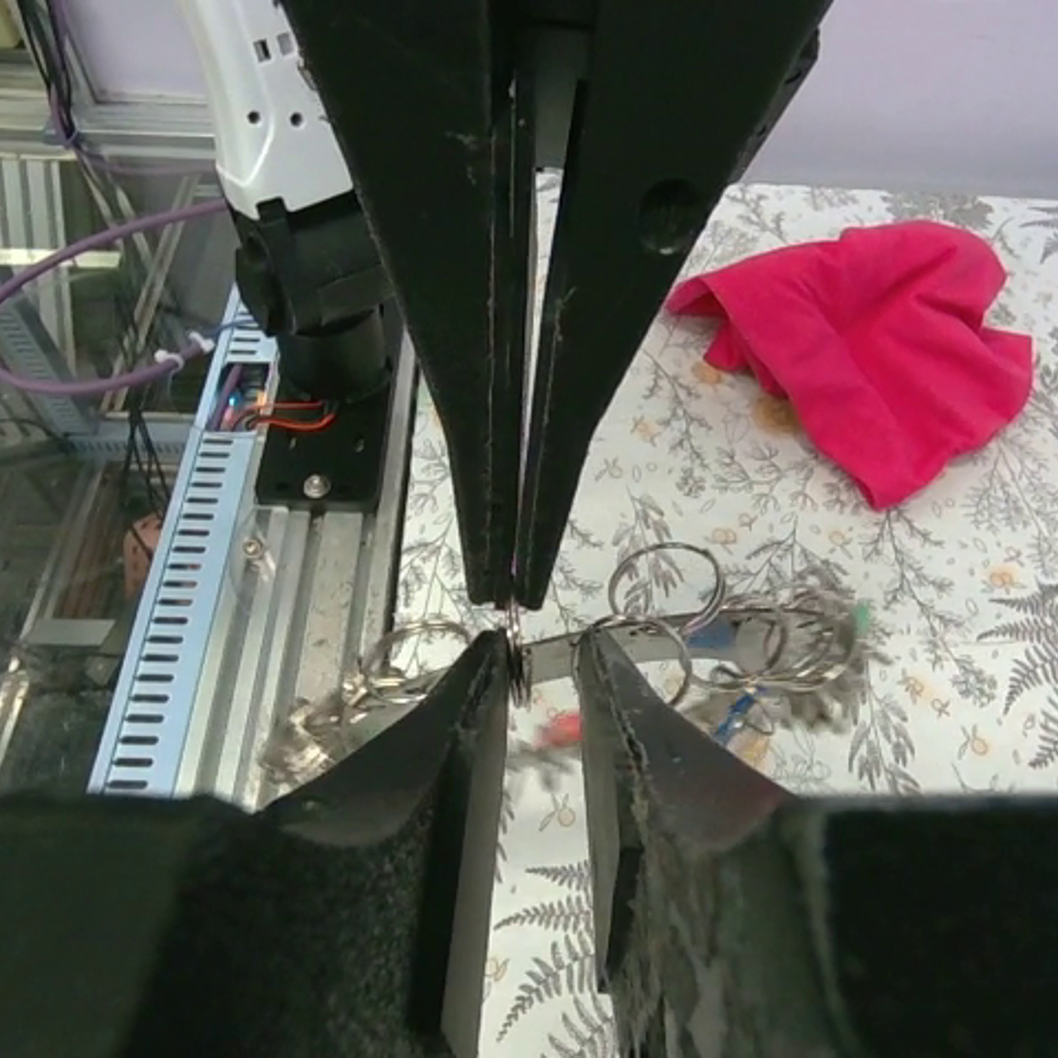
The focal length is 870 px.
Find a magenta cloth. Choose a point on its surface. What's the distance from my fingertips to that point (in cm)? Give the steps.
Where the fingertips would meet: pixel (546, 646), depth: about 14.9 cm
Magenta cloth: pixel (858, 325), depth: about 54.2 cm
Forward = object depth - fingertip depth = 54.2 - 14.9 = 39.3 cm
Right of the fingertips: about 19.5 cm
Down from the fingertips: about -15.3 cm
Distance = sqrt(forward^2 + right^2 + down^2) = sqrt(39.3^2 + 19.5^2 + (-15.3)^2) = 46.5 cm
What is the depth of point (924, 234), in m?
0.54
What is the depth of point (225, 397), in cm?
53.5
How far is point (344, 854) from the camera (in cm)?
4.2
